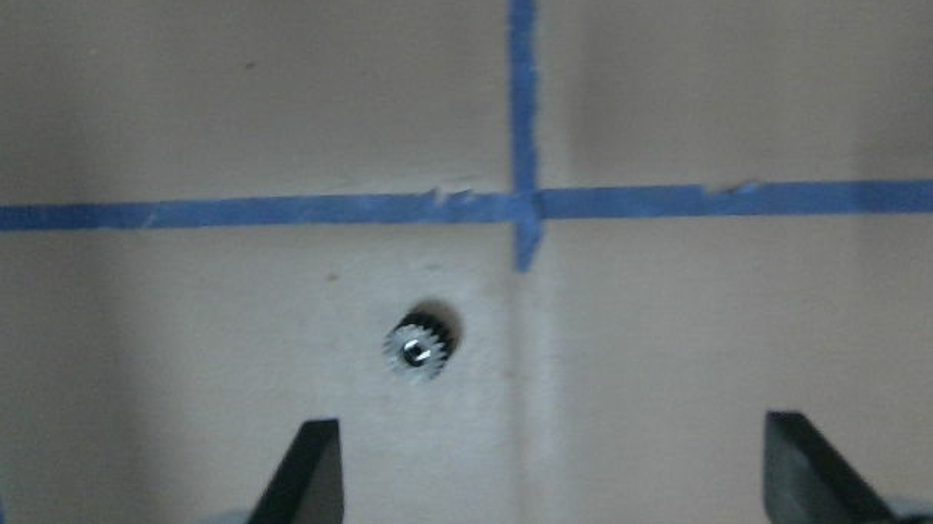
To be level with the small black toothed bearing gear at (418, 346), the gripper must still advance 110 mm.
